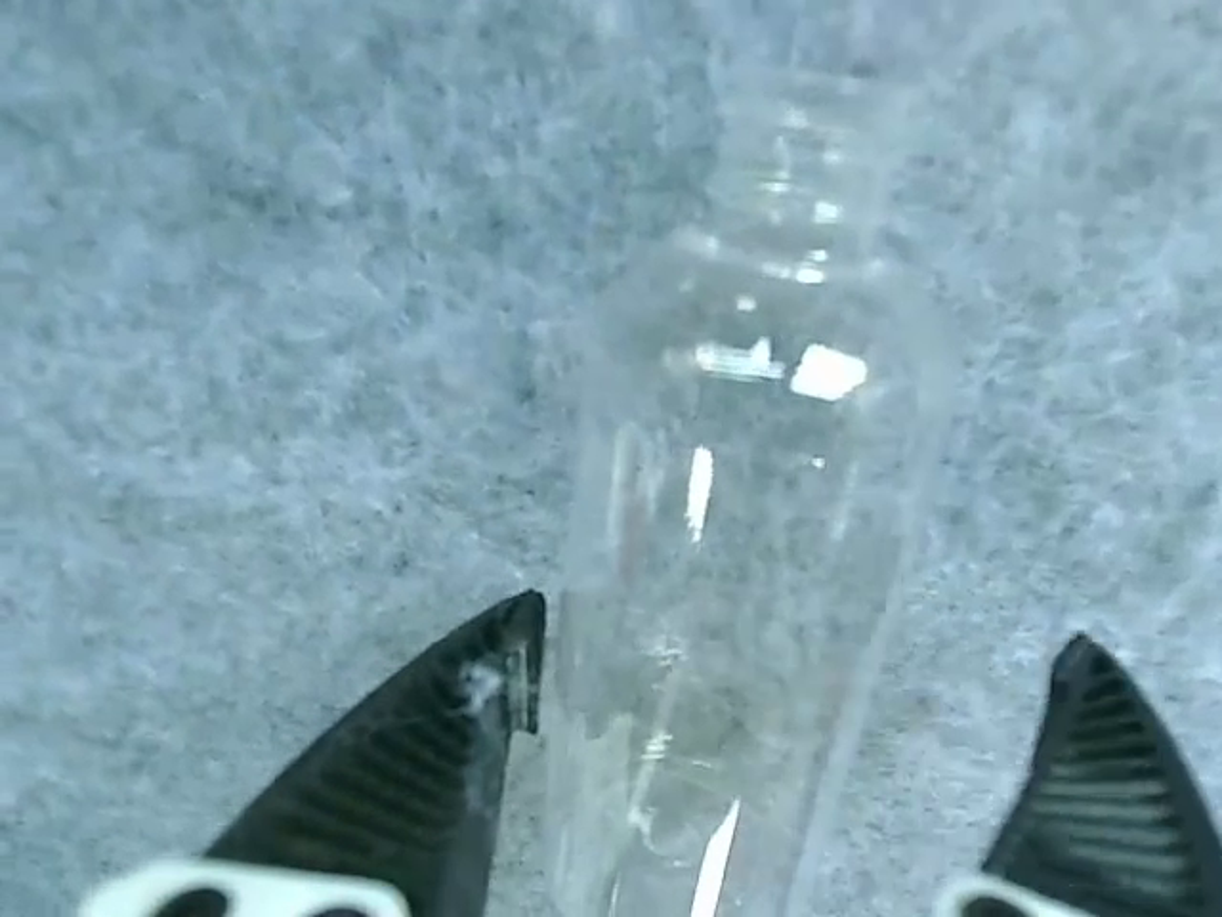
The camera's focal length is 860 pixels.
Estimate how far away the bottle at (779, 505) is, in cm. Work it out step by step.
Actual size ≈ 4.9 cm
Edges: (578, 480), (915, 523)
Size in pixels = sqrt((915 - 578)^2 + (523 - 480)^2) = 340 px
Depth = focal length * actual size / size in pixels = 860 * 4.9 / 340 = 12.4 cm
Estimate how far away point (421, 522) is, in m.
0.130
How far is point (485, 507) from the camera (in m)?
0.129
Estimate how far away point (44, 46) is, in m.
0.105
